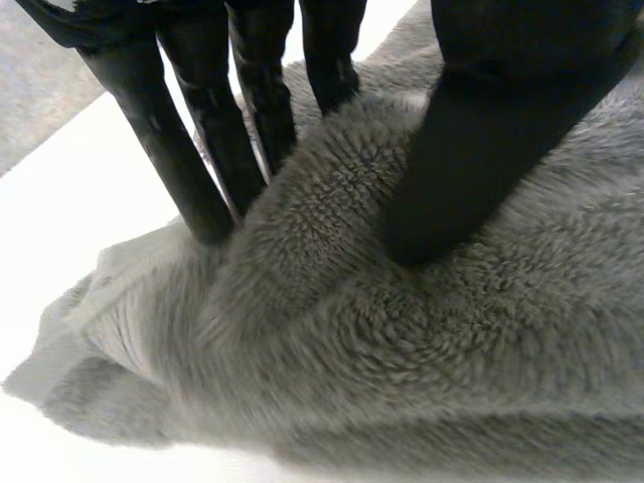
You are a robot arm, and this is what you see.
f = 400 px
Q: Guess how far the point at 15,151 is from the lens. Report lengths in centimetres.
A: Estimated at 52.7 cm.
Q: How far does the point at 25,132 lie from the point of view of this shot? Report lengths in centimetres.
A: The camera is 52.7 cm from the point at 25,132.
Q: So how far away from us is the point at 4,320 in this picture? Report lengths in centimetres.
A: 29.8 cm or so.
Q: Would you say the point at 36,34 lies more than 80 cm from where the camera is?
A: no
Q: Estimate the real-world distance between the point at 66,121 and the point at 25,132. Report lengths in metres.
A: 0.052 m
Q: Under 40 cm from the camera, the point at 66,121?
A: no
